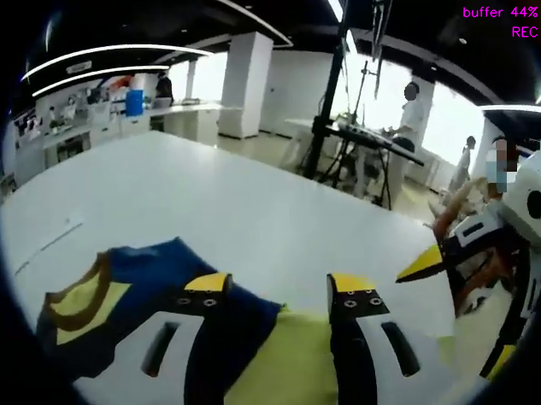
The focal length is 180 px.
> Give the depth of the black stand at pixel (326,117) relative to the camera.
Approx. 52.3 centimetres.
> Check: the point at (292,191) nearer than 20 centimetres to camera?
No.
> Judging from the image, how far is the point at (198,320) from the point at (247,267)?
Approx. 13.9 centimetres.
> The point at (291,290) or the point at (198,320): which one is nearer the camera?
The point at (198,320).
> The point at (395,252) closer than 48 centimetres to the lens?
Yes.
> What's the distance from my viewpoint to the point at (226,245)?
Approx. 21.6 centimetres.
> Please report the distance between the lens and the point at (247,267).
Approx. 19.4 centimetres.
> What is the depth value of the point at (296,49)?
Approx. 346.2 centimetres.
